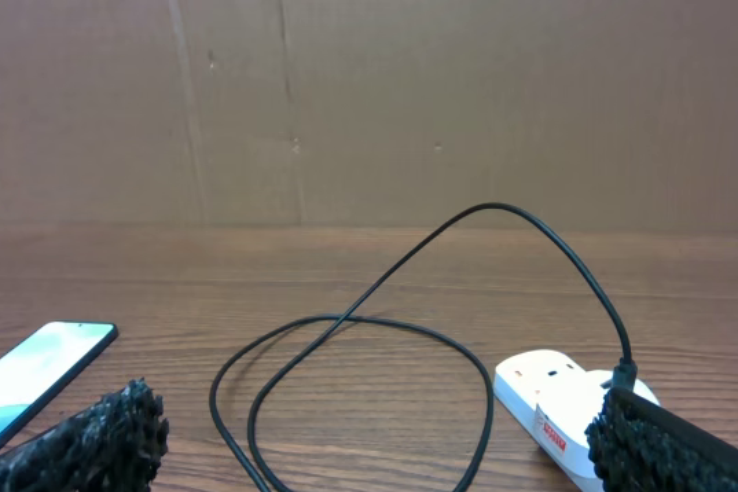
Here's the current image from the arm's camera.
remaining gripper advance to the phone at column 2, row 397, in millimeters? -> 186 millimeters
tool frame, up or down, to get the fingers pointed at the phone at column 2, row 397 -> down
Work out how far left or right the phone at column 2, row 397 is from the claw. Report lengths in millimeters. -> 295 millimeters to the left
